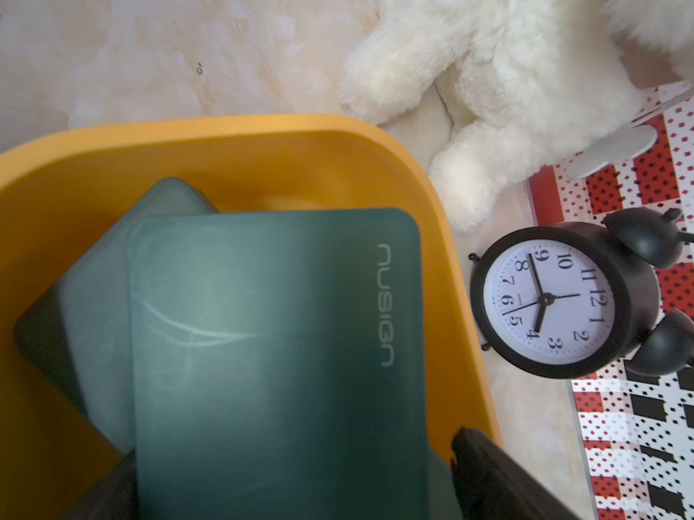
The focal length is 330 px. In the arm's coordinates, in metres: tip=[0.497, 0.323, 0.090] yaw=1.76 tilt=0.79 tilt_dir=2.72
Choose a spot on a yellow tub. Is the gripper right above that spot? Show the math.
Yellow tub: at (192, 131)
Spot straight below the gripper: (234, 407)
Error right in the picture ~ -0.037 m
Error up in the picture ~ 0.089 m
Picture right, in the arm's axes = (cos(yaw), sin(yaw)) = (cos(1.76), sin(1.76)) = (-0.188, 0.982)
Picture up, in the arm's axes = (-sin(yaw), cos(yaw)) = (-0.982, -0.188)
Move = error right * picture right + error up * picture up = -0.037 * (-0.188, 0.982) + 0.089 * (-0.982, -0.188) = (-0.080, -0.053) m
Goal = tip + move = (0.497, 0.323) + (-0.080, -0.053) = (0.417, 0.270) m
Distance to move = sqrt((-0.080)**2 + (-0.053)**2) = 0.096 m
Lined up (within 0.02 m)? 0.096 >= 0.02, so no
